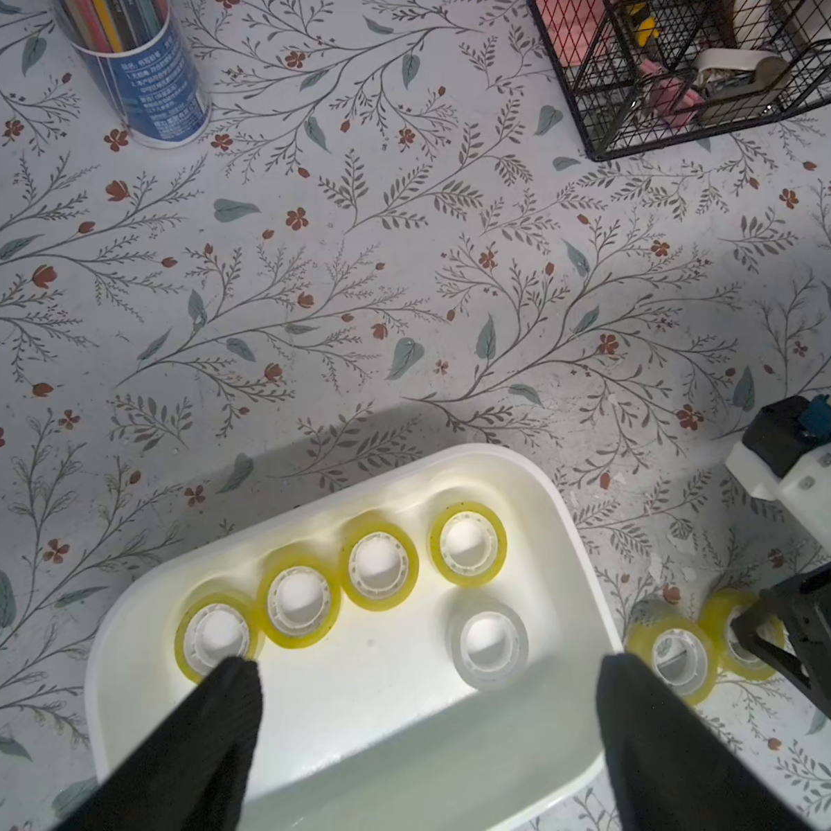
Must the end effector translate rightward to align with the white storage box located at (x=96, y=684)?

No.

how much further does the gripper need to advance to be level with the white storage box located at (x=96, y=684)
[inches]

About 3.0 in.

